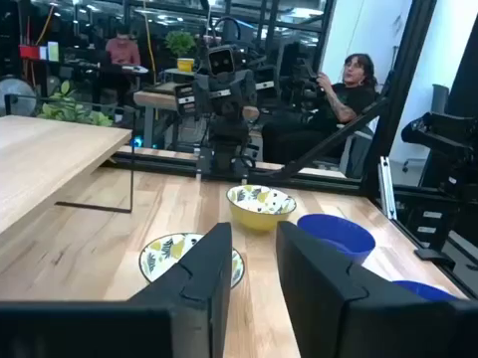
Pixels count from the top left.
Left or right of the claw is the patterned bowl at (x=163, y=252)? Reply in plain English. Easy: left.
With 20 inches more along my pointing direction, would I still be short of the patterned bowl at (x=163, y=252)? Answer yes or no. no
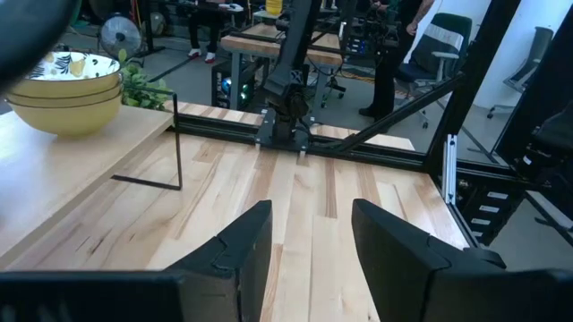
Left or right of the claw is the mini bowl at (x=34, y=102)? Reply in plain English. Easy: left.
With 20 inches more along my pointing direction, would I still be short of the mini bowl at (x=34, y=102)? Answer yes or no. no
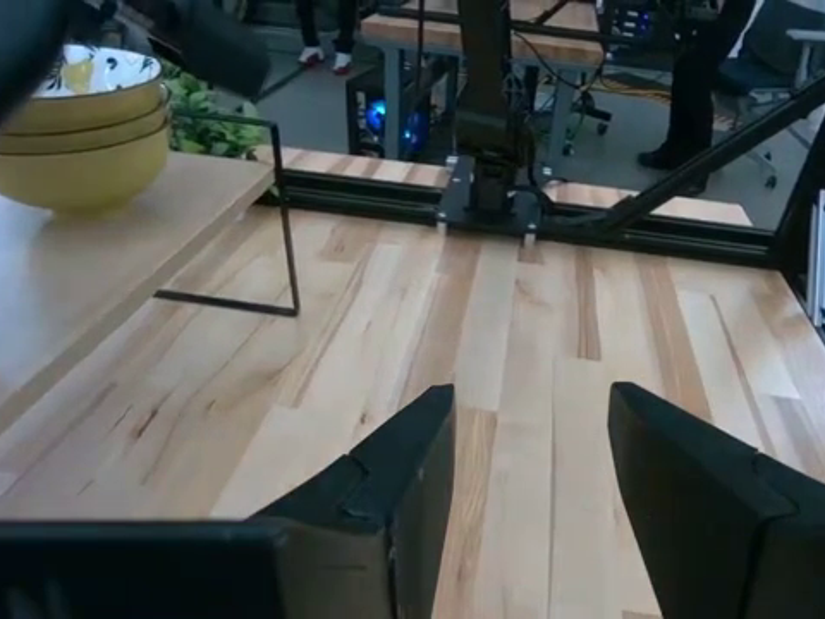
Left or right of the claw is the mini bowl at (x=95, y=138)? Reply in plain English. Easy: left.
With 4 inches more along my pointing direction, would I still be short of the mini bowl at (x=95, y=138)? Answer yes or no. yes
